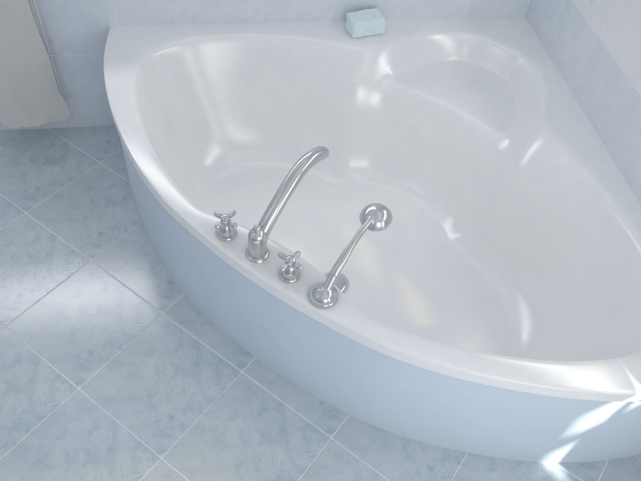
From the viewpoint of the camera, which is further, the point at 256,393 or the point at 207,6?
the point at 207,6

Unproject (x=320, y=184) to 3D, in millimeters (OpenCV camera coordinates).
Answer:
(1, -210, 2450)

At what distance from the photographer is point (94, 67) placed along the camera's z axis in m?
2.40

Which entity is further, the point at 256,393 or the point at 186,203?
the point at 256,393

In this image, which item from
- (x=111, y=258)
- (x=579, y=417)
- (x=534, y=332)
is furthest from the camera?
(x=111, y=258)

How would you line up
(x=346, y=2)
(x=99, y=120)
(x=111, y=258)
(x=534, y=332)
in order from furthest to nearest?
(x=99, y=120) > (x=346, y=2) > (x=111, y=258) > (x=534, y=332)

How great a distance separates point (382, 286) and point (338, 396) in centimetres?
46

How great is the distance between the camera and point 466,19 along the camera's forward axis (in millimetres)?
2466

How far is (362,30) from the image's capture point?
7.59 ft

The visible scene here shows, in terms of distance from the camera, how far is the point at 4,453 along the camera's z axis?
1756mm

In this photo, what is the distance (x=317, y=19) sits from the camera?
238cm

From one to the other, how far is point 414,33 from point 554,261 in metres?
0.97

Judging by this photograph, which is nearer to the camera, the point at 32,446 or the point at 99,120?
the point at 32,446

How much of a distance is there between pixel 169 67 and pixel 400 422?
4.63 ft

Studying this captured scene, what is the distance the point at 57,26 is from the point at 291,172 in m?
1.19

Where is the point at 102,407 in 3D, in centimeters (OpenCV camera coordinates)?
(-62, 48, 186)

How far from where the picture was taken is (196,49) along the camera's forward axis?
2.29m

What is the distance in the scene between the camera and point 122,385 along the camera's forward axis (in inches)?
74.9

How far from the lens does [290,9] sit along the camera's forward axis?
7.65ft

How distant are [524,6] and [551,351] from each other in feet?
4.34

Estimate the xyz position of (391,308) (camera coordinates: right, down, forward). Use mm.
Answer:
(230, 220, 2115)

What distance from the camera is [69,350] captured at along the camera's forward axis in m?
1.96

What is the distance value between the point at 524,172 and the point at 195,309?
114cm
